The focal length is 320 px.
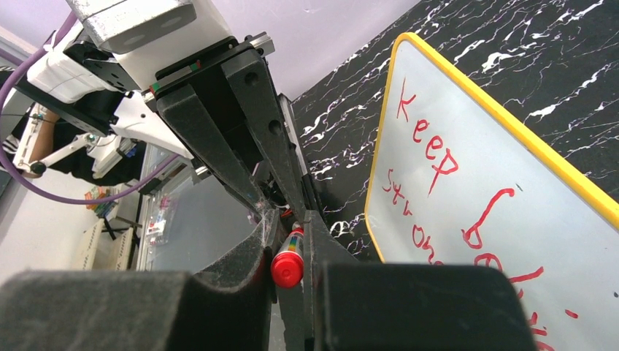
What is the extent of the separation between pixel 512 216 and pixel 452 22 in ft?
1.679

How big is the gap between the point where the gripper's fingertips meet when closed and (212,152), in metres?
0.068

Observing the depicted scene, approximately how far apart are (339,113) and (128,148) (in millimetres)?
1024

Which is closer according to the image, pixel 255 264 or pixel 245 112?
pixel 255 264

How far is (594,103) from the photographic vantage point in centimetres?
37.3

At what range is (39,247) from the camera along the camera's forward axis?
1.985m

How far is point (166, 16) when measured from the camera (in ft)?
0.418

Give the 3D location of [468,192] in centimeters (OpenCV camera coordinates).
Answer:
(11.1, 1.0, 22.0)

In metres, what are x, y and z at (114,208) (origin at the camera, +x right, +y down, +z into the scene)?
(-1.487, 0.223, 2.393)

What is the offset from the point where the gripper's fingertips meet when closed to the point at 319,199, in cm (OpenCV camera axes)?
(2.4, 2.0, 41.3)

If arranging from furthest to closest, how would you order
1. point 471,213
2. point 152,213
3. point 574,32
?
point 152,213 > point 574,32 > point 471,213

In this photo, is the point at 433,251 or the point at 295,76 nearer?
the point at 433,251

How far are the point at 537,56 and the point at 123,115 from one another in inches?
24.01

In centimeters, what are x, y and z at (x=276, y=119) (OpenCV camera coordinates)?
(-2.0, -3.5, 18.9)

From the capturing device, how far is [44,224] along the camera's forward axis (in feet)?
6.792

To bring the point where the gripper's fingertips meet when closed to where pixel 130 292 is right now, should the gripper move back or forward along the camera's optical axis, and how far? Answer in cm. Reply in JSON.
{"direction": "back", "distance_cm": 11.7}

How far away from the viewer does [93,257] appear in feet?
6.566

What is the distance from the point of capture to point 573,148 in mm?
366

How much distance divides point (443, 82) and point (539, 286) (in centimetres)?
14.3

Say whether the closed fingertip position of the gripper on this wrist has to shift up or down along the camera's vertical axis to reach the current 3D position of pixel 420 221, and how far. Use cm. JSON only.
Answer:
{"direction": "down", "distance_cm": 2.2}

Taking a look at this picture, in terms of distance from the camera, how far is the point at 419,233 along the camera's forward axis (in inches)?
12.00

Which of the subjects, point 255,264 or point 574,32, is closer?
point 255,264

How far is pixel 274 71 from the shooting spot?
2.472 ft

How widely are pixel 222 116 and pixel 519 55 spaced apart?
47.2cm

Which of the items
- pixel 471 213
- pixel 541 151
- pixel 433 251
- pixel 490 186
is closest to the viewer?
pixel 541 151

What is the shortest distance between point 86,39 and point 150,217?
781 millimetres

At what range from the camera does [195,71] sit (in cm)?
16.9
